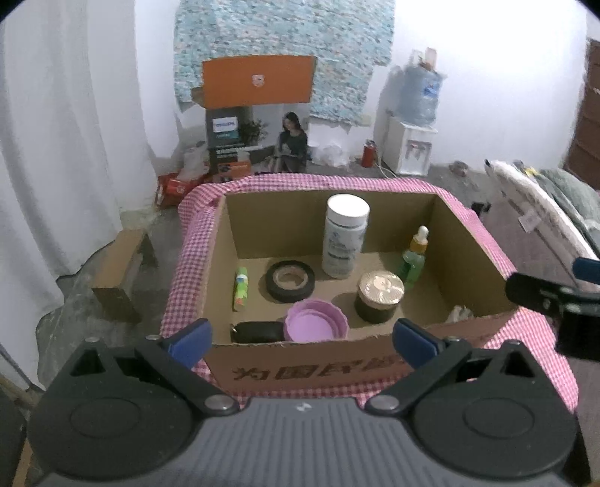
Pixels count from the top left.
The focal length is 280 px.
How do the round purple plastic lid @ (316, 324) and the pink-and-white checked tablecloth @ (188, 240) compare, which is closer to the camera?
round purple plastic lid
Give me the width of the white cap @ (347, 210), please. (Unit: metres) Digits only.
0.053
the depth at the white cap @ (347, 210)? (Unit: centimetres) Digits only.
34.4
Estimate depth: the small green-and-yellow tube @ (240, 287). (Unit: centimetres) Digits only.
36.9
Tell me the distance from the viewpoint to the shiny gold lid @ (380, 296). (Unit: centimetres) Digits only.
33.7
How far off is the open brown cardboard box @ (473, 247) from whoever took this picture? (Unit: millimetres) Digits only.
315
